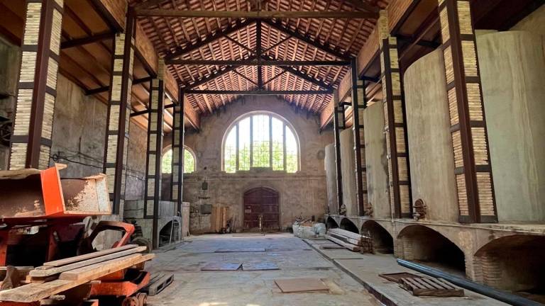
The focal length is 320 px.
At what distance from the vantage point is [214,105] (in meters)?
24.7

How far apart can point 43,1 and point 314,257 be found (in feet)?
33.2

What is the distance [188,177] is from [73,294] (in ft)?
68.0

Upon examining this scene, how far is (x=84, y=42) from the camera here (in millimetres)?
11547

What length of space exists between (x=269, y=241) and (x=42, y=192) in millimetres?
13169

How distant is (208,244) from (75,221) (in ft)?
37.0

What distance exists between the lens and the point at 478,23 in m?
10.6

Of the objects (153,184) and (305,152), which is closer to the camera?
(153,184)

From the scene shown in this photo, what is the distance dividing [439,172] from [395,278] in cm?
287

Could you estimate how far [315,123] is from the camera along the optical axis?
83.6ft

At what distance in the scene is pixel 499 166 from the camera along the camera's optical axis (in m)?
7.22

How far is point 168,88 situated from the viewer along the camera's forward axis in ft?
55.8

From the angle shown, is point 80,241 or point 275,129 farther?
point 275,129

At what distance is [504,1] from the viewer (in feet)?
31.0

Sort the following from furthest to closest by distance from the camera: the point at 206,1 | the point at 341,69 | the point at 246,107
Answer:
the point at 246,107 → the point at 341,69 → the point at 206,1

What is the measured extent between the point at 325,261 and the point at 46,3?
9.83 meters

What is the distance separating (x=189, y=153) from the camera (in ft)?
82.9

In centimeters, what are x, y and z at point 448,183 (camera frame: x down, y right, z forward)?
(72, 414, 760)

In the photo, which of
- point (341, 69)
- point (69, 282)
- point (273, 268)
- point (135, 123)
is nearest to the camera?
point (69, 282)

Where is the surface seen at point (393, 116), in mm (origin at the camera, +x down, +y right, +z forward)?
(-1241, 4110, 11008)

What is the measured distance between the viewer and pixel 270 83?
23.5 m

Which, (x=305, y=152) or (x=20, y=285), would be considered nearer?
(x=20, y=285)

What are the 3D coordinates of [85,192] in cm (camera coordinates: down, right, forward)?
(58, -274, 475)
